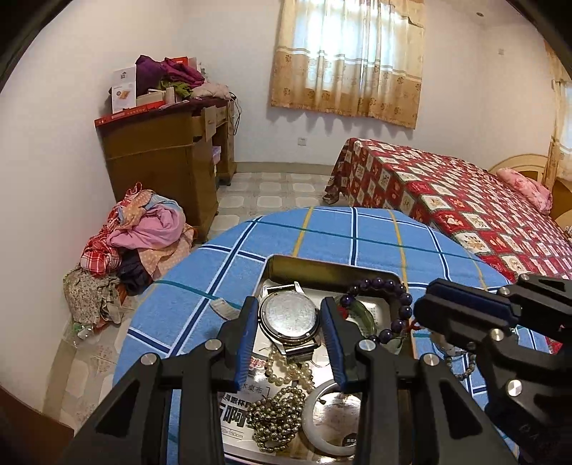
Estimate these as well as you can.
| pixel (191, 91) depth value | 102.9 cm. |
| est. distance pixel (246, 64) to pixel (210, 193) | 132.8 cm. |
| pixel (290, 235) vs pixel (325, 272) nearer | Pixel (325, 272). |
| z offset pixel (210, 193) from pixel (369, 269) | 103.3 cm. |
